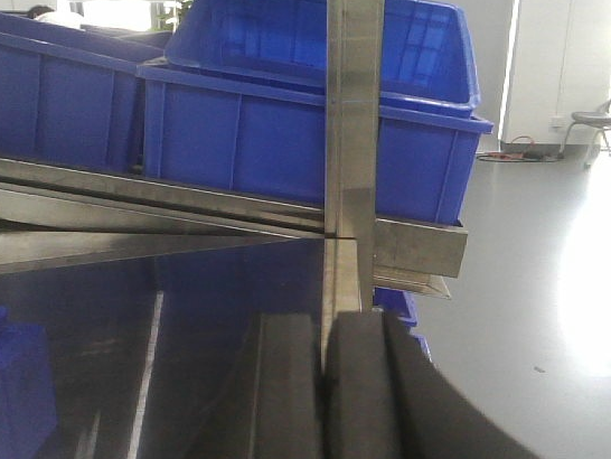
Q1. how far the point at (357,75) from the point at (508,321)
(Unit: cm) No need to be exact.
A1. 162 centimetres

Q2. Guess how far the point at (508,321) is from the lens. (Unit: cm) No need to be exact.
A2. 202 centimetres

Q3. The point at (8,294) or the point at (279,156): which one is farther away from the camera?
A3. the point at (279,156)

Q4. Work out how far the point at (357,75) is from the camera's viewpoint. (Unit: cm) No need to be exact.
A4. 64 centimetres

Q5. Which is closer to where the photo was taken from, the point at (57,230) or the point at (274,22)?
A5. the point at (57,230)

